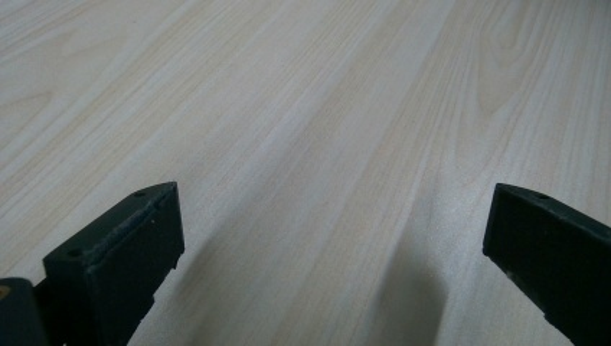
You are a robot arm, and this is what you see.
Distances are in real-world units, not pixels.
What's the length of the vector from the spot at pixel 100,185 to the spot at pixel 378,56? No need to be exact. 5 in
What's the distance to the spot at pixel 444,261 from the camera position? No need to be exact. 4 in
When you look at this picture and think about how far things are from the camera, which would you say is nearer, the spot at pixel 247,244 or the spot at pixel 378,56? The spot at pixel 247,244
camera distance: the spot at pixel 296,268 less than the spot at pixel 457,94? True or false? True
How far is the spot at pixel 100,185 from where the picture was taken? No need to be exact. 4 in
